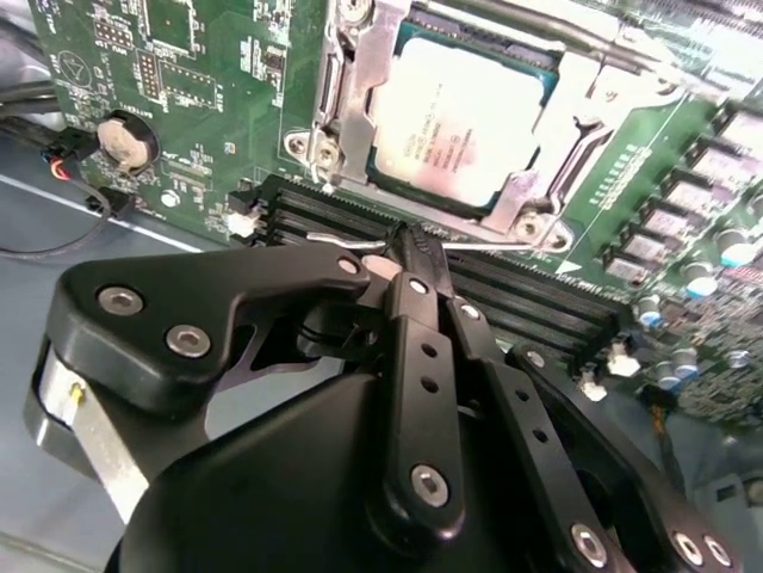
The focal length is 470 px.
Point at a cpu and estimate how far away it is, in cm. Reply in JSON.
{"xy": [459, 119], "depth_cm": 13.3}
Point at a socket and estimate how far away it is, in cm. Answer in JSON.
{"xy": [359, 72], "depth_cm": 13.2}
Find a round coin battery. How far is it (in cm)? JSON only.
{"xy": [125, 142], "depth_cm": 17.5}
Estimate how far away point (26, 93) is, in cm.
19.2
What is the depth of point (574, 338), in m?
0.187
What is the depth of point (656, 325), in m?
0.175
